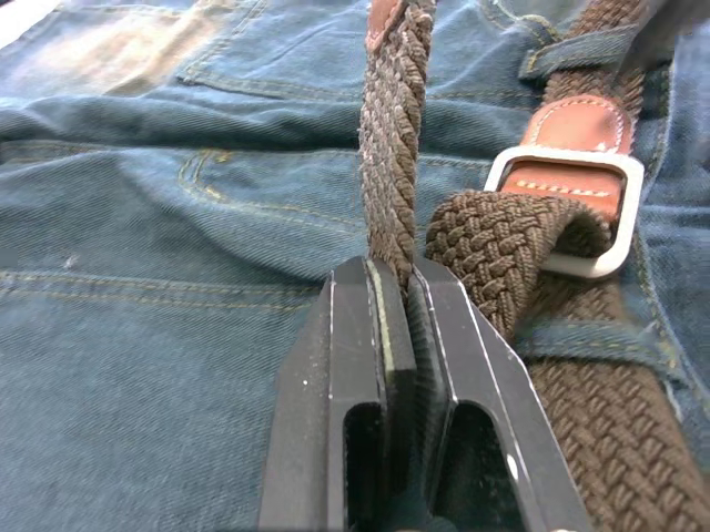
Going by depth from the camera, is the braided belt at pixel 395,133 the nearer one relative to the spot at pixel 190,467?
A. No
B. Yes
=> B
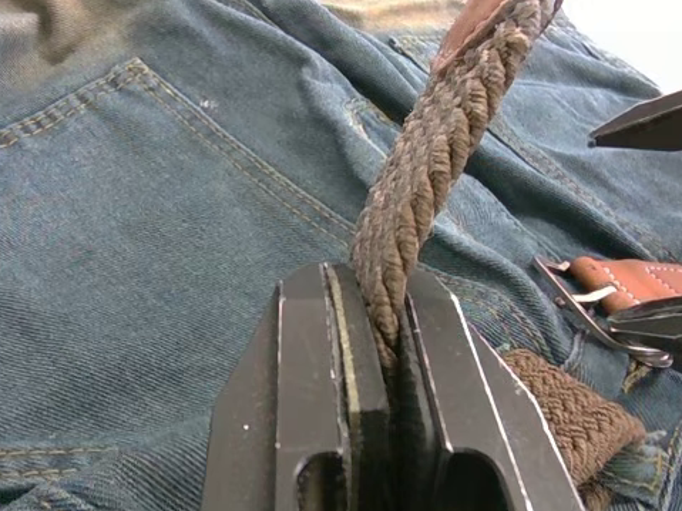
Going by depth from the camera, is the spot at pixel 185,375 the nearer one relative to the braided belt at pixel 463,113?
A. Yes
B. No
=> B
